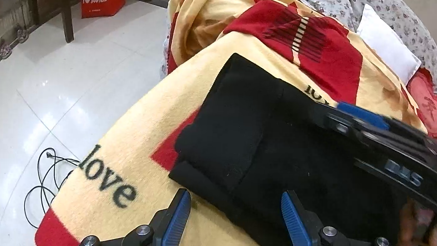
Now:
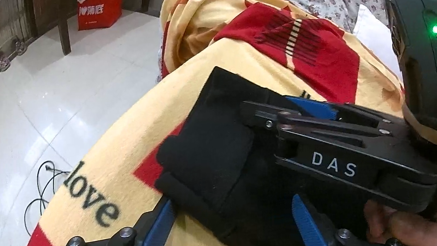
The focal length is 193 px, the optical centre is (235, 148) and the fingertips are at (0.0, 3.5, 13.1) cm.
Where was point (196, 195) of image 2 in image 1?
[210, 182]
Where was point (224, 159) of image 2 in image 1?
[237, 145]
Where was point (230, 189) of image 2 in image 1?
[242, 176]
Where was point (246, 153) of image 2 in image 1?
[257, 143]
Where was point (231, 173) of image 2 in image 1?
[243, 160]
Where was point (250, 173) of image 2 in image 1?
[261, 161]
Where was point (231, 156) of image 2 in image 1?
[243, 142]
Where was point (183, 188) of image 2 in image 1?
[198, 175]
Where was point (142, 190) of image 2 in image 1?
[159, 173]
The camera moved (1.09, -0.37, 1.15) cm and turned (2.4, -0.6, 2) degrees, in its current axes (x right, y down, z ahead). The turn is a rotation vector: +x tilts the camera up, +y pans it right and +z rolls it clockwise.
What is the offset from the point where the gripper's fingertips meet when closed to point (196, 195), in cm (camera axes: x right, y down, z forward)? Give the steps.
Match in image 1: (210, 182)
Lens distortion: too large to triangulate
Depth by eye ≈ 11.2 cm
Right of the camera ≈ -2.3 cm
Down from the camera ≈ 2.9 cm
From the fingertips = (right, down, depth) - fingertips = (-2.3, 2.9, 11.2) - (0.0, 3.5, 13.1) = (-2.3, -0.6, -1.9) cm
Between the fingers? maybe
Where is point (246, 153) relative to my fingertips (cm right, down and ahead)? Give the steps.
Match in image 1: (257, 143)
Lens distortion: small
With the camera's turn undone = (257, 143) rotated by (-2.4, 0.6, -2) degrees = (259, 150)
Disparity in x = 259 - 246 = 13 px
Pixels from centre = 259 - 235 = 24 px
Depth = (focal length * move right - pixels from centre * move ahead) / disparity = (193 * 1.09 - 24 * 1.15) / 13 = (210.37 - 27.6) / 13 = 182.77 / 13 = 14.1 cm
Right of the camera = (x - centre x) * depth / focal length = (246 - 235) * 14.1 / 193 = 0.8 cm
Down from the camera = (y - centre y) * depth / focal length = (153 - 148) * 14.1 / 193 = 0.4 cm
From the fingertips = (right, down, depth) - fingertips = (0.8, 0.4, 14.1) - (0.0, 3.5, 13.1) = (0.8, -3.1, 1.0) cm
Between the fingers? no
